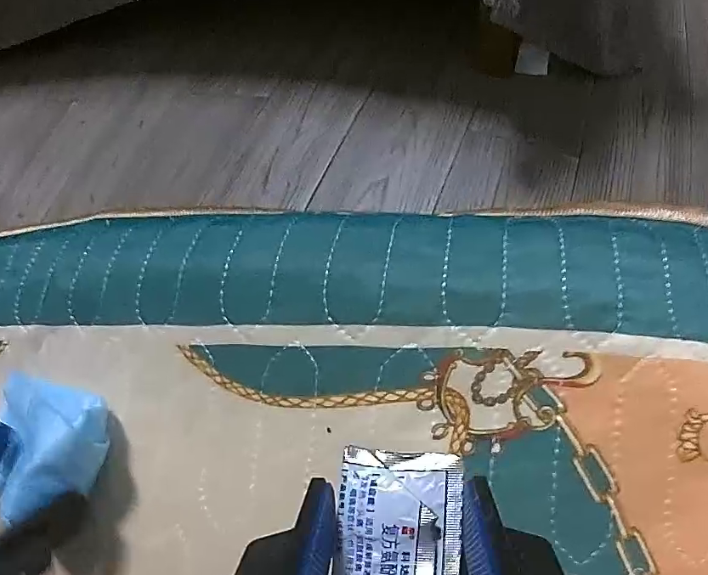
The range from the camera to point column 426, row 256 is 0.169m.
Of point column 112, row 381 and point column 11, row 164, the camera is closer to point column 112, row 381.
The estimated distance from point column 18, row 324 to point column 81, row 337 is 0.043m.
